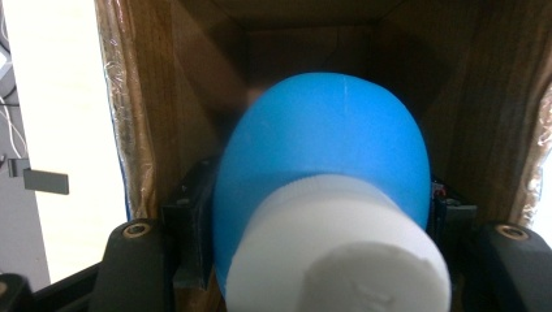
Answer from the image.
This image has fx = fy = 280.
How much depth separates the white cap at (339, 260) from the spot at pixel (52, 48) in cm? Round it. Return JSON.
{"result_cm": 20}
